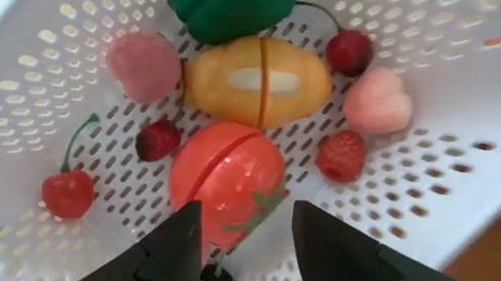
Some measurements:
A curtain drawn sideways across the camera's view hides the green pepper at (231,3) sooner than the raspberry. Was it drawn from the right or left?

Left

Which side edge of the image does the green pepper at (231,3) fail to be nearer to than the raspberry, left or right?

Right

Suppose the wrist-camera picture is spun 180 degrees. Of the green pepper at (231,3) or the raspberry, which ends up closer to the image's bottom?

The green pepper

